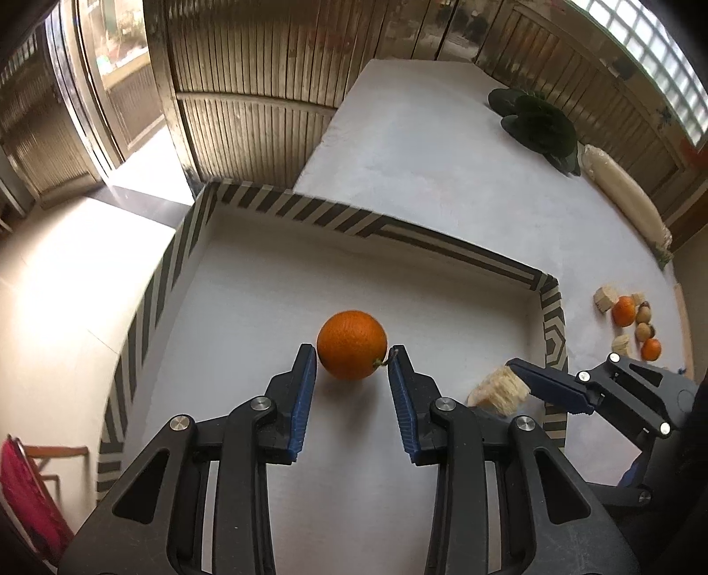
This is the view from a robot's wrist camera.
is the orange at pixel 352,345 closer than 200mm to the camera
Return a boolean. true
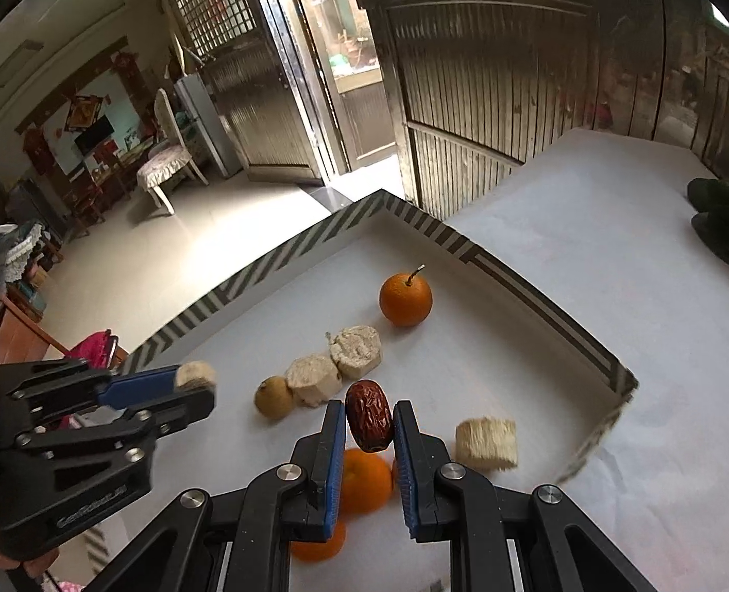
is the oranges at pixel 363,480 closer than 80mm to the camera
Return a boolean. false
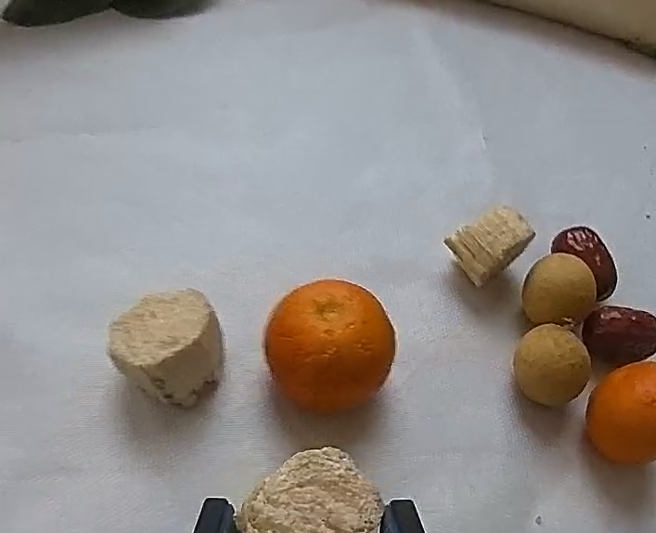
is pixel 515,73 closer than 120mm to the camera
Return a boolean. false
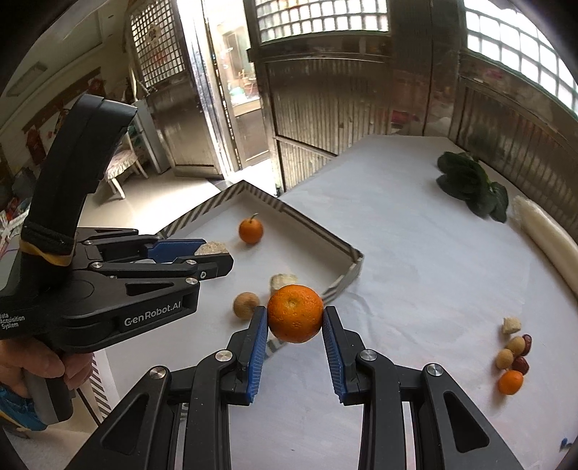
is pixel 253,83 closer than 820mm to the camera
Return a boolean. false
